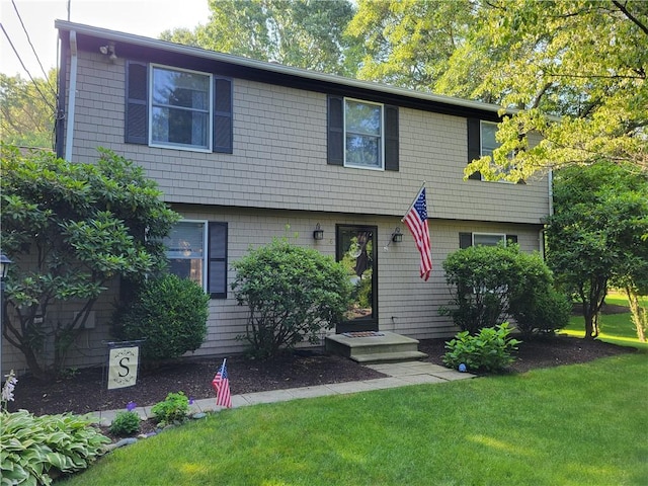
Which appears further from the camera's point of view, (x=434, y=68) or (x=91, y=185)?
(x=434, y=68)

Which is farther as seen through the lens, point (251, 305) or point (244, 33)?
point (244, 33)

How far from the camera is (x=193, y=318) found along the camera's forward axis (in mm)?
5797

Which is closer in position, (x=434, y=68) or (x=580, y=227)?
(x=580, y=227)

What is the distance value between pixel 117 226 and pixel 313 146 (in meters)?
3.85

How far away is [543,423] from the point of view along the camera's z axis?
4.31 meters

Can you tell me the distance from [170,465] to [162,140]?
17.0ft

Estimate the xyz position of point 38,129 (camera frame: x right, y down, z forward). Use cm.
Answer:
(-1492, -596, 2181)

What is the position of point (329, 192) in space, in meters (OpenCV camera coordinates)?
(0.11, -0.95, 7.93)

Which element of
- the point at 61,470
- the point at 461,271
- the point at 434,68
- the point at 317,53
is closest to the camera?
the point at 61,470

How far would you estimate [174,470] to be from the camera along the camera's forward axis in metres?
3.16

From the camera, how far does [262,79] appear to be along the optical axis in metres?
7.44

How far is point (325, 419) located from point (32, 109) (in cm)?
2476

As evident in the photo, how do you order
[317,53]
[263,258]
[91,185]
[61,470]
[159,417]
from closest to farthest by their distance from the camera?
[61,470], [159,417], [91,185], [263,258], [317,53]

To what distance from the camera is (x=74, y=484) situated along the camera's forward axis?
296 centimetres

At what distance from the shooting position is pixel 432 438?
3.83 metres

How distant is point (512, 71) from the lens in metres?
7.13

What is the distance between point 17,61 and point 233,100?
4190mm

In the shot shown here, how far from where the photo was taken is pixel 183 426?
3986 millimetres

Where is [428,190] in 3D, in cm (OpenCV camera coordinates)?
(222, -111, 884)

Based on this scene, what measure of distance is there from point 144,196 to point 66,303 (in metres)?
2.14

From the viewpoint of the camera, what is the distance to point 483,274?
763 cm

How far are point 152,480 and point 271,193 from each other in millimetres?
5135
